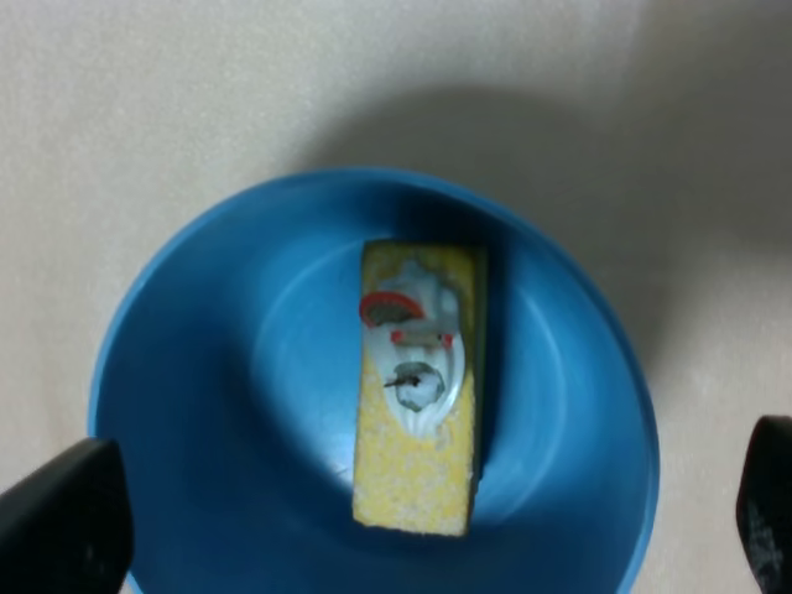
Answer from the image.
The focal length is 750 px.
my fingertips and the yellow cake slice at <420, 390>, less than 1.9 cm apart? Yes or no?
no
